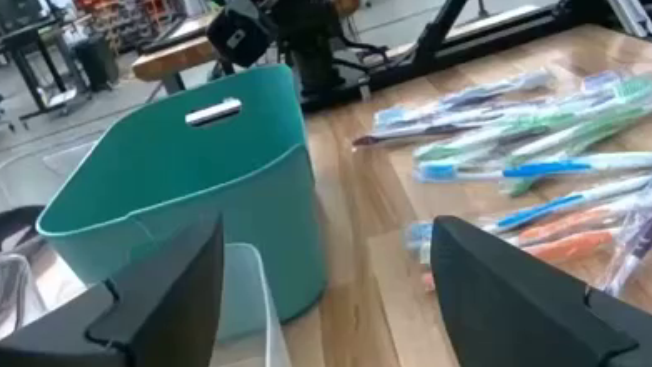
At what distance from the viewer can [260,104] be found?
0.554 m

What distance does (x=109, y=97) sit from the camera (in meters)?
4.094

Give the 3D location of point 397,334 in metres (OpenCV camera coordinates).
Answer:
(0.040, 0.085, 0.315)

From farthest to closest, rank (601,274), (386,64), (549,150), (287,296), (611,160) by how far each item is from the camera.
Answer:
(386,64), (549,150), (611,160), (287,296), (601,274)

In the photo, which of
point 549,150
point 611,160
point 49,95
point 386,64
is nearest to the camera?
point 611,160

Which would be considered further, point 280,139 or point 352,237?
point 280,139

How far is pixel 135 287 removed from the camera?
0.238 feet

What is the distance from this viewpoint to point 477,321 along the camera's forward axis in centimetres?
8.9

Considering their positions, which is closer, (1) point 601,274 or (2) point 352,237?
(1) point 601,274

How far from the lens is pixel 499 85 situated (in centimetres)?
54.6

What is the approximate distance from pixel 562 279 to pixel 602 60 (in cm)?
56.1

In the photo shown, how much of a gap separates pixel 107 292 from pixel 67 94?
468.0 cm

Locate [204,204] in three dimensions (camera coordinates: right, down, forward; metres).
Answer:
(-0.073, 0.012, 0.320)

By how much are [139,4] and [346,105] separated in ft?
13.575

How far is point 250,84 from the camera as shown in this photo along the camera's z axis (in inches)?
21.62

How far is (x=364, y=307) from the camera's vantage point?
34.0 cm

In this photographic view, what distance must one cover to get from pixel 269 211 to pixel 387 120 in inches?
9.57

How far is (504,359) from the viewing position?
0.082 meters

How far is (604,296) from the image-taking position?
0.075m

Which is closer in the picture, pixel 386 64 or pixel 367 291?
pixel 367 291

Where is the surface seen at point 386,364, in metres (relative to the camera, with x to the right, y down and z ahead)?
(0.031, 0.097, 0.299)

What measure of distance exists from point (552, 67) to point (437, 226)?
0.537m

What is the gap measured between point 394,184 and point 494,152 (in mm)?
84
